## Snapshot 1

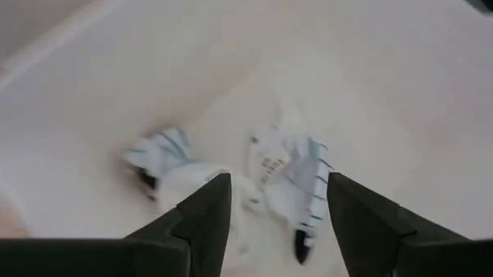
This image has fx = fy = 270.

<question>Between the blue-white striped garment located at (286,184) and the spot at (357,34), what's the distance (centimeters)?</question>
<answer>About 24.8 cm, straight-line.</answer>
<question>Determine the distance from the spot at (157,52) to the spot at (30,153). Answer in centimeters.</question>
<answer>Straight line: 19.9 cm.</answer>
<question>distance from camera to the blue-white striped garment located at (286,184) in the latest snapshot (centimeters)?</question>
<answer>Close to 33.4 cm.</answer>
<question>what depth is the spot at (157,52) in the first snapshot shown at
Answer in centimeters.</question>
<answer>The depth is 38.1 cm.</answer>
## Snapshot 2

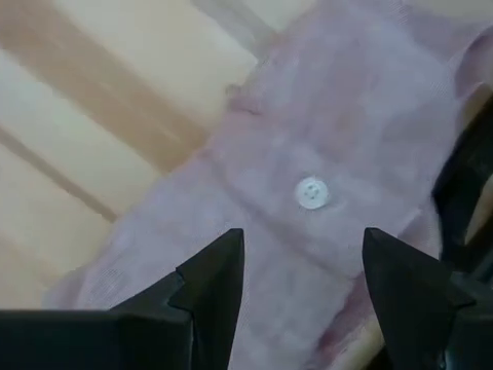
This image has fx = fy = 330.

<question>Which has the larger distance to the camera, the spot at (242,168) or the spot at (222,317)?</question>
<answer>The spot at (242,168).</answer>
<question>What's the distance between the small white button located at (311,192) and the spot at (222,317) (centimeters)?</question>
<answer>13.8 cm or so.</answer>
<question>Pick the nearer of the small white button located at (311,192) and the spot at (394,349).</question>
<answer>Looks like the spot at (394,349).</answer>
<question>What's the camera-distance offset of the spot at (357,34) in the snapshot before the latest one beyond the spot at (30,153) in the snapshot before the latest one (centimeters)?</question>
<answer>Approximately 7.2 cm.</answer>
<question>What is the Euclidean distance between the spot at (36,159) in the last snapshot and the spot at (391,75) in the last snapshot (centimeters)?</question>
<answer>~22.2 cm</answer>
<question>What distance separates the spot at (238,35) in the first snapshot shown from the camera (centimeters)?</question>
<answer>That's 40.8 cm.</answer>
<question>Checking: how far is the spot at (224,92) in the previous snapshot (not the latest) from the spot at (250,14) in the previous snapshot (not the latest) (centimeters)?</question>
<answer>About 12.8 cm apart.</answer>
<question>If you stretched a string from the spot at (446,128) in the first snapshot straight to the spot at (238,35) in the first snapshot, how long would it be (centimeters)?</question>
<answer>Around 32.3 cm, point to point.</answer>
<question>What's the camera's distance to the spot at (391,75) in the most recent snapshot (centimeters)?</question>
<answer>I'd say 19.9 cm.</answer>
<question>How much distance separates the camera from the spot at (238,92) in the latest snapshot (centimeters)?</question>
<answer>21.2 cm, roughly.</answer>
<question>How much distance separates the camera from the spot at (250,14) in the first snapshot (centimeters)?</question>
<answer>I'd say 40.9 cm.</answer>
